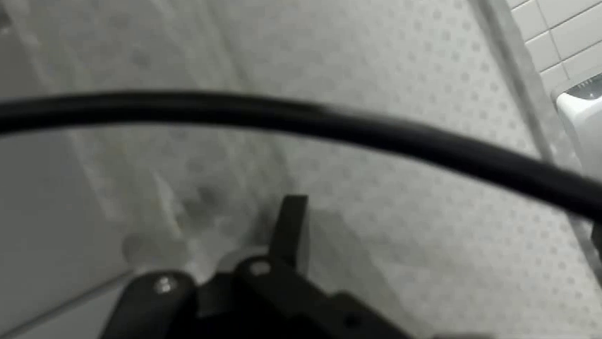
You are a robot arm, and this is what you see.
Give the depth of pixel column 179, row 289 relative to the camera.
10.7 cm
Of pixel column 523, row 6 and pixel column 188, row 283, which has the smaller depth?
Pixel column 188, row 283
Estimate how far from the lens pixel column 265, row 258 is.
11.8 cm
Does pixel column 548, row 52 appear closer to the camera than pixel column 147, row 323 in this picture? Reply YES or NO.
NO
